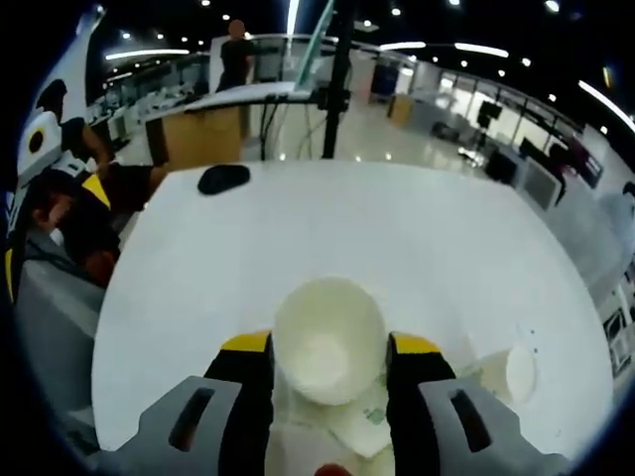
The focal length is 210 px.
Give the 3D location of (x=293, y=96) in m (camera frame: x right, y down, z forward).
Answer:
(-0.064, -0.264, 0.314)

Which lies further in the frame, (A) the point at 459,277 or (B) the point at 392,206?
(B) the point at 392,206

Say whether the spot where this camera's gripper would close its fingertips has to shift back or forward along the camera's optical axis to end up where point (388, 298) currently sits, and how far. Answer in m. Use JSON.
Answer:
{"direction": "forward", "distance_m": 0.095}

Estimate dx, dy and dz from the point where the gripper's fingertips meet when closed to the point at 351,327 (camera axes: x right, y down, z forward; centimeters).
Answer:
(0.2, -0.7, -1.6)

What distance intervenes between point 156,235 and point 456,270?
0.446 meters

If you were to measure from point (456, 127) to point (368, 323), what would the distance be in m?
5.266

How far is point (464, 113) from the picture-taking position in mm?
3425

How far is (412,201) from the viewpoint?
37.5cm

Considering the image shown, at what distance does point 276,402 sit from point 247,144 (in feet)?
6.203

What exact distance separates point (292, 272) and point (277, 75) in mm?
5524

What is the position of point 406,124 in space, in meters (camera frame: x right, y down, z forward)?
(1.775, -2.671, 4.040)

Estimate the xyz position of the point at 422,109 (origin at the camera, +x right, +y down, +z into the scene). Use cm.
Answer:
(210.0, -296.0, 370.9)

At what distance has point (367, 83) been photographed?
4025mm

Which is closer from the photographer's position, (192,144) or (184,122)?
(184,122)

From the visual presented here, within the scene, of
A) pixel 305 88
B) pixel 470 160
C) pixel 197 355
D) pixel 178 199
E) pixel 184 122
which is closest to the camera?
pixel 197 355

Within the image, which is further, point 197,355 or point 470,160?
point 470,160

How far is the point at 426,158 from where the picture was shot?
3.017m

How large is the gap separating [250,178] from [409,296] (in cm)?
32.6

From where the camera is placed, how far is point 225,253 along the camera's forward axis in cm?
23.6

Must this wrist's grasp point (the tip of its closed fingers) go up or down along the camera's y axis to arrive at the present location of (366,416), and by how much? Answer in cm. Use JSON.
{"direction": "down", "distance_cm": 9.4}

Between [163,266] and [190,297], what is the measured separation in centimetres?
6.9

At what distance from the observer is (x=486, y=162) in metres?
3.240

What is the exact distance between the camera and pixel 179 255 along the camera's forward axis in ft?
0.727

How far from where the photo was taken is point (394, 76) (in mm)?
3722

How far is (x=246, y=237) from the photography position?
259 mm

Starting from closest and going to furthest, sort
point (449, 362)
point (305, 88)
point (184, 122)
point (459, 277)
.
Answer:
point (449, 362) → point (459, 277) → point (305, 88) → point (184, 122)

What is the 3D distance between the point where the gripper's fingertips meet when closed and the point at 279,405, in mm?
97
